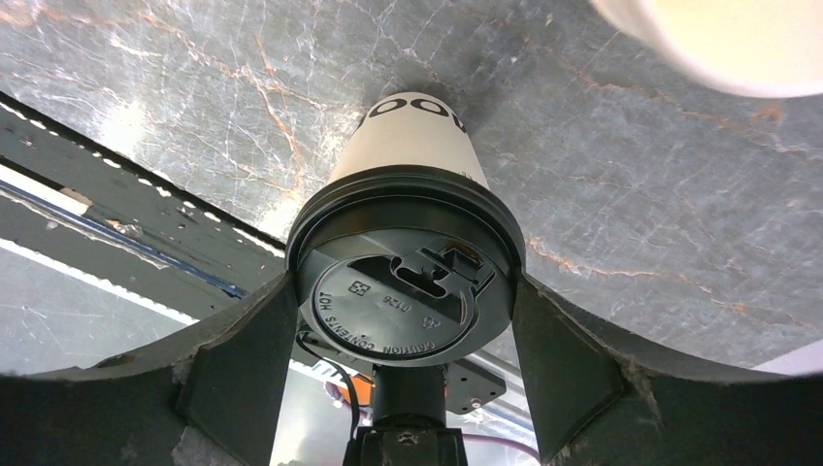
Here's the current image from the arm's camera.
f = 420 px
The real width of the black lid is roughly 3.0 inches.
Looking through the camera, the black lid is about 5.0 inches away.
